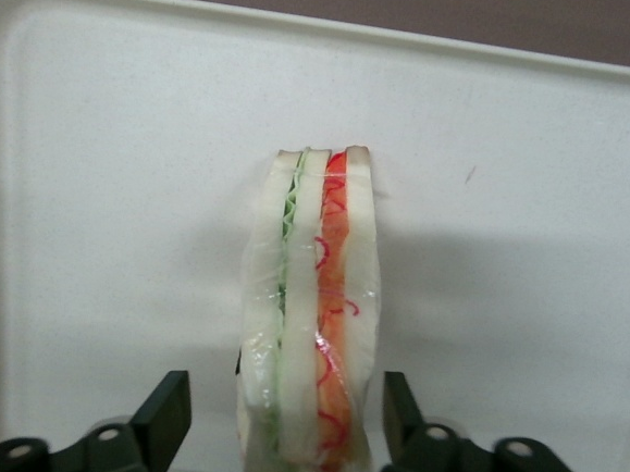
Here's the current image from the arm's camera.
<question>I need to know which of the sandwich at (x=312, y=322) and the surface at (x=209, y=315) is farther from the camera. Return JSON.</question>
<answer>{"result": "surface at (x=209, y=315)"}</answer>
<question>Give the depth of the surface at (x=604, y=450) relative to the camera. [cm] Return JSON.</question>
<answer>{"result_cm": 24}</answer>
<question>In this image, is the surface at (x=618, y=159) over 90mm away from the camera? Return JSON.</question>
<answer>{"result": true}</answer>
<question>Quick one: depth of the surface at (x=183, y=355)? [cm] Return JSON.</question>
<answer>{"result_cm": 23}</answer>
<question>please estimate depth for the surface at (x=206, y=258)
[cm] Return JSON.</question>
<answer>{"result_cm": 22}</answer>
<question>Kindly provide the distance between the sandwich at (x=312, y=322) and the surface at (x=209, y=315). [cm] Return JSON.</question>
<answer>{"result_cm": 10}</answer>
